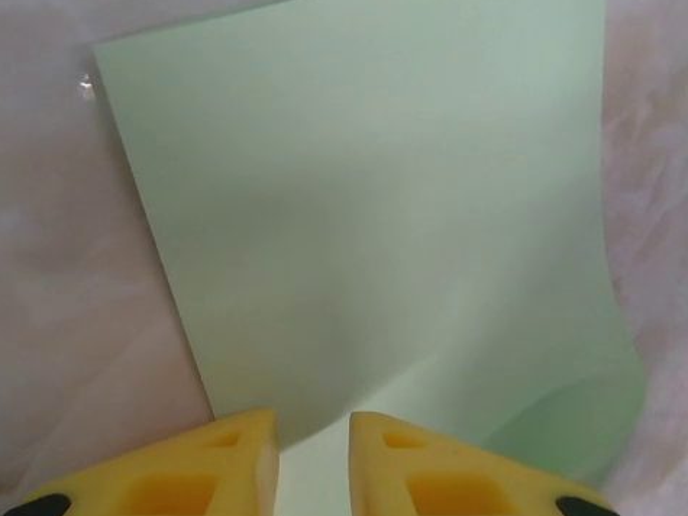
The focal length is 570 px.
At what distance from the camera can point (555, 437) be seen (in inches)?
5.79

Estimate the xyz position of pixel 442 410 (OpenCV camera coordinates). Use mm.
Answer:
(20, 31, 119)

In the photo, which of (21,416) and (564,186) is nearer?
(21,416)

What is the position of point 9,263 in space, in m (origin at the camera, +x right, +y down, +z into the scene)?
(-0.040, 0.001, 0.066)

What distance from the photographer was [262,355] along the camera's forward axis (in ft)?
0.294

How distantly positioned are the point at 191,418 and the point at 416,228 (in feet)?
0.158

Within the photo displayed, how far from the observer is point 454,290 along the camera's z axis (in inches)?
4.34

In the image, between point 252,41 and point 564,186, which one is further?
point 564,186

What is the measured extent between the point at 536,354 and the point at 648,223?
4.6 cm

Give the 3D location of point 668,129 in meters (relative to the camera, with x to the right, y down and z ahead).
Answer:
(0.078, -0.031, 0.139)

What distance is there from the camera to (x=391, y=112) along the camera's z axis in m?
0.090

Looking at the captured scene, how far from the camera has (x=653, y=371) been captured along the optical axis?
0.170 m

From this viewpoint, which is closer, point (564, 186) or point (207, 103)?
point (207, 103)

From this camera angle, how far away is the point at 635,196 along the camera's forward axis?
5.47 inches

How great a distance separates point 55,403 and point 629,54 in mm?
127

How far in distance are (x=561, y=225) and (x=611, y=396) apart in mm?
61

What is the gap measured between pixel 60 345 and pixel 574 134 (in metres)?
0.102

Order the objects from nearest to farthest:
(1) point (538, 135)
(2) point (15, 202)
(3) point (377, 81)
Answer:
(2) point (15, 202), (3) point (377, 81), (1) point (538, 135)

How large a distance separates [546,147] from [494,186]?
0.051 ft

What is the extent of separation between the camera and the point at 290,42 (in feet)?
0.253

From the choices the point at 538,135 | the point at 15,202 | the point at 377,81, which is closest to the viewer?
the point at 15,202

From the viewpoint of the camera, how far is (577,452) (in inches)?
6.14

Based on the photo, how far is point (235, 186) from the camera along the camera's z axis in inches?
3.09
